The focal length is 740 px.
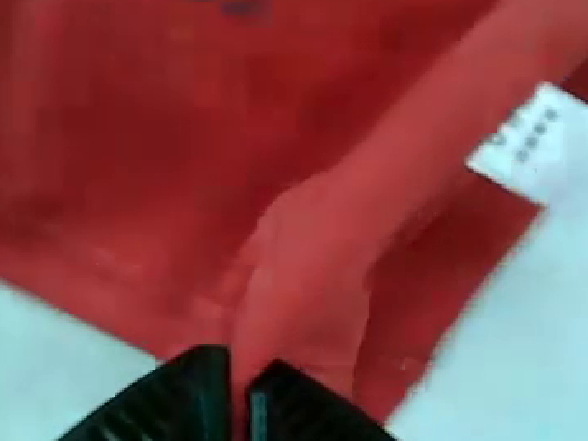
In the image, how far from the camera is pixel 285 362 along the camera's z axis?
0.131 metres

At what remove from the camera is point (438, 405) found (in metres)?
0.172

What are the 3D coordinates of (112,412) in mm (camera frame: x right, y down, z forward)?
(-27, 28, 108)

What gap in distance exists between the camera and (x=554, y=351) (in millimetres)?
164

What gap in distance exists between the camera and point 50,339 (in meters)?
0.183

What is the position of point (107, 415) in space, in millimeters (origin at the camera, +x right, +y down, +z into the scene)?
(-27, 29, 107)

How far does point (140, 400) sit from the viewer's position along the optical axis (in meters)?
0.112

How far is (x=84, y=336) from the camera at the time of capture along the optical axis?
0.181m

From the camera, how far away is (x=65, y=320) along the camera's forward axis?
0.591 ft

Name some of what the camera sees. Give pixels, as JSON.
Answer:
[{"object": "white label", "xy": [546, 150]}]

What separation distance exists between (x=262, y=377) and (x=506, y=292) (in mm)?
63

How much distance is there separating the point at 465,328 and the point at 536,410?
26 millimetres

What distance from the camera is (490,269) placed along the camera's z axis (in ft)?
0.523
